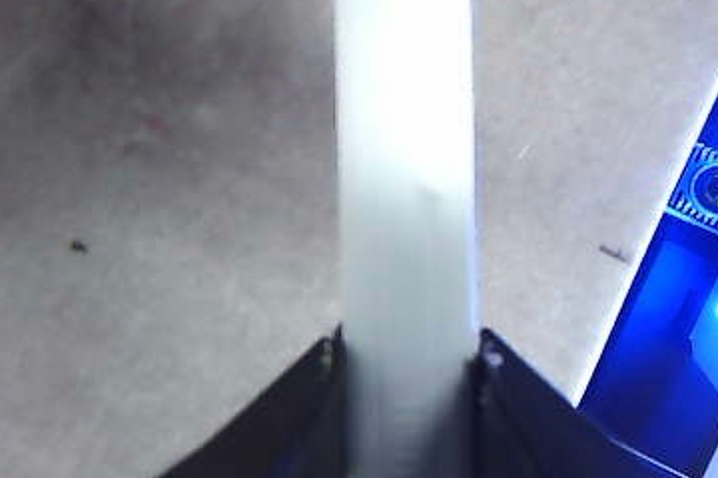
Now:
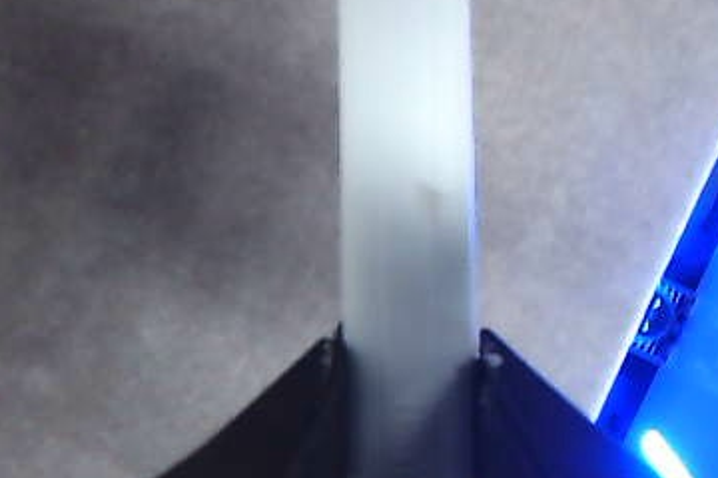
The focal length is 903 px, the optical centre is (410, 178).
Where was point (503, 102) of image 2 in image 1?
out of view
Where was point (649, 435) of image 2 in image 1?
out of view
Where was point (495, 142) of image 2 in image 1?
out of view
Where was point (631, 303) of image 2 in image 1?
out of view
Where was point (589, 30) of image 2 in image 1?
out of view
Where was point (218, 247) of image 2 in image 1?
out of view
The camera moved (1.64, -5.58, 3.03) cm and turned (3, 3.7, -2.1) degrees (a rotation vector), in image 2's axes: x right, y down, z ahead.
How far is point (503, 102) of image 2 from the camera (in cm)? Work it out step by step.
Same point in image 1: out of view, so can't triangulate
Depth ≈ 23.8 cm
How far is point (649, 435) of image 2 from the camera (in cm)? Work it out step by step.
Same point in image 1: out of view, so can't triangulate
Depth ≈ 74.5 cm
